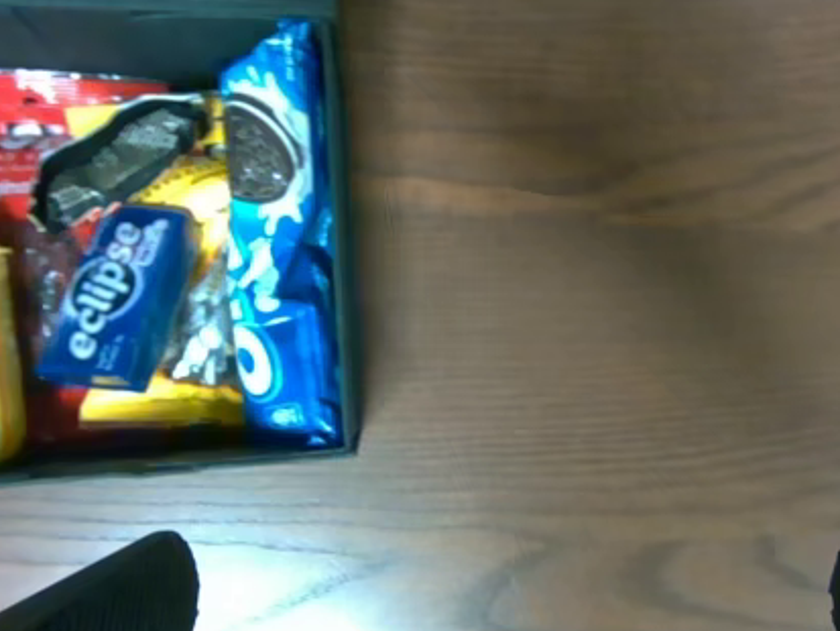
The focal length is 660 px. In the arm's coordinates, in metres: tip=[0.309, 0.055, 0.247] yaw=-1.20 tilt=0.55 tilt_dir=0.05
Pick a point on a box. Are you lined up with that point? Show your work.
Box: pixel (145, 25)
Where the gripper would land: (415, 446)
Error right in the picture ≈ -0.116 m
Error up in the picture ≈ 0.174 m
Picture right, in the arm's axes = (cos(yaw), sin(yaw)) = (cos(-1.20), sin(-1.20)) = (0.362, -0.932)
Picture up, in the arm's axes = (-sin(yaw), cos(yaw)) = (0.932, 0.362)
Move = error right * picture right + error up * picture up = -0.116 * (0.362, -0.932) + 0.174 * (0.932, 0.362) = (0.120, 0.171) m
Goal = tip + move = (0.309, 0.055) + (0.120, 0.171) = (0.429, 0.226) m
Distance to move = sqrt(0.120^2 + 0.171^2) = 0.209 m
Lined up (within 0.02 m)? 0.209 >= 0.02, so no
